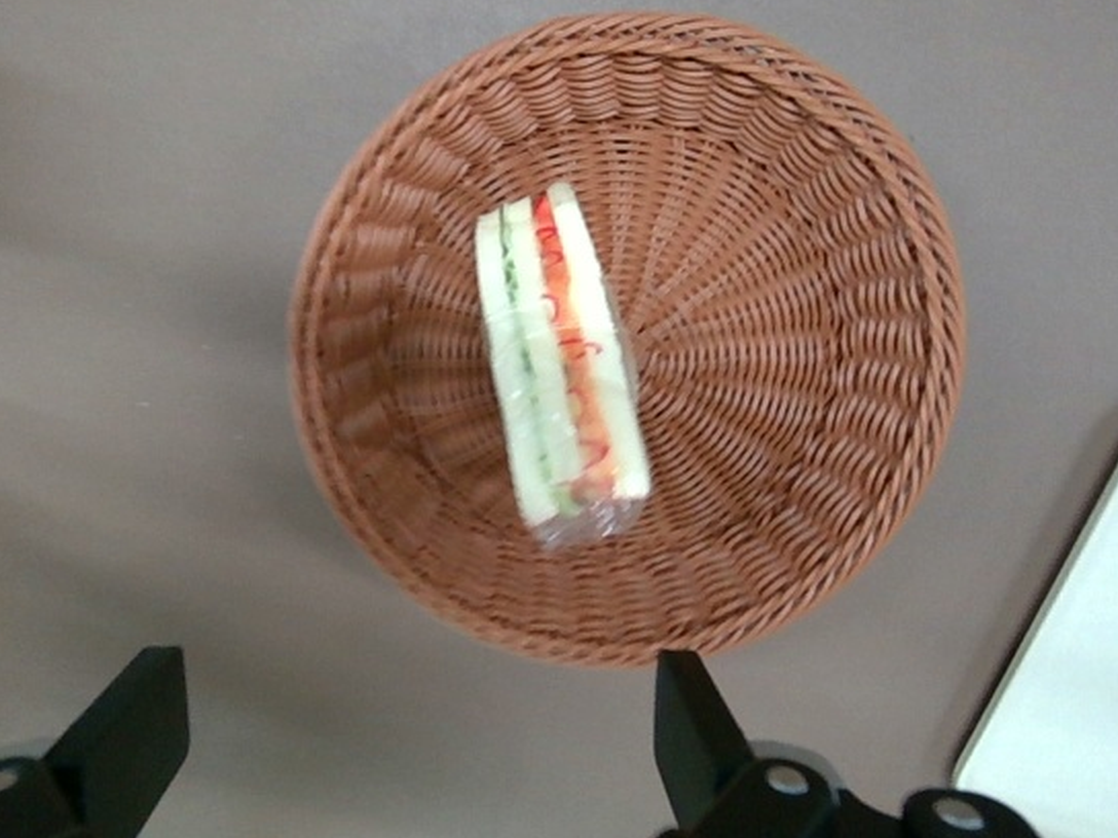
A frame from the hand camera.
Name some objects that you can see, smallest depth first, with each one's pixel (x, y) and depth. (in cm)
wrapped sandwich: [564, 381]; 30.2 cm
brown wicker basket: [779, 257]; 37.2 cm

